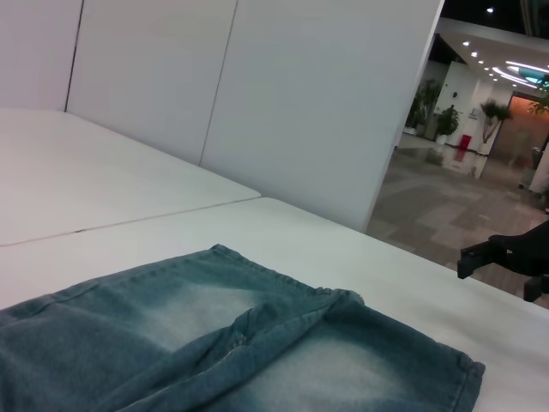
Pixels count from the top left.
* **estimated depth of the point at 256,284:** 58.9 centimetres.
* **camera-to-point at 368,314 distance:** 55.4 centimetres.
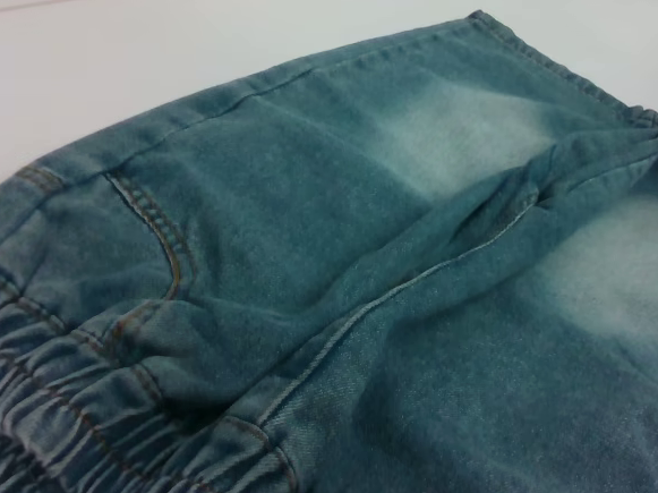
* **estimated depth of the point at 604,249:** 38.1 centimetres.
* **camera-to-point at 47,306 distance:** 24.3 centimetres.
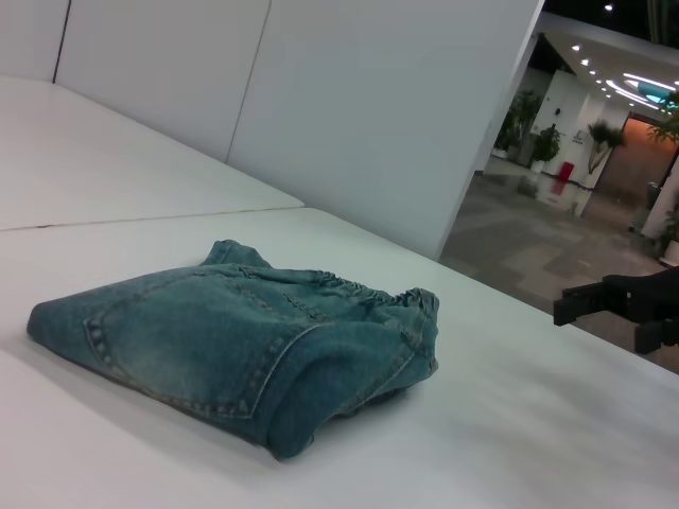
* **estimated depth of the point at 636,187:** 615.4 centimetres.
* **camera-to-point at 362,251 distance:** 80.7 centimetres.
